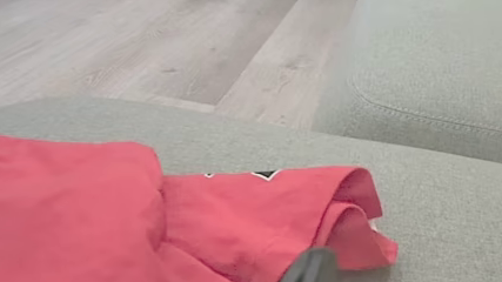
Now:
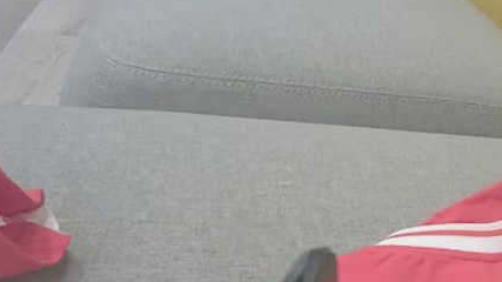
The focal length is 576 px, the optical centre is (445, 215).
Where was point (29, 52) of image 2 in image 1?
[259, 79]
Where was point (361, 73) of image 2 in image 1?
out of view
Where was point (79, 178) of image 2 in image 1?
[381, 197]
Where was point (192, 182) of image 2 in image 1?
[464, 212]
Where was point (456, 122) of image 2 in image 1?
out of view
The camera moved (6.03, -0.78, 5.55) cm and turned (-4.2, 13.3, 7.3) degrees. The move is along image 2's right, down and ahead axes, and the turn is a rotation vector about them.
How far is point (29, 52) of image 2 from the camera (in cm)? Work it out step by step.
Match in image 1: (259, 79)
Lens distortion: too large to triangulate
Depth ≈ 117.1 cm
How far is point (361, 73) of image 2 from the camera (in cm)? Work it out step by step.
Match in image 1: out of view, so can't triangulate
Depth ≈ 59.7 cm
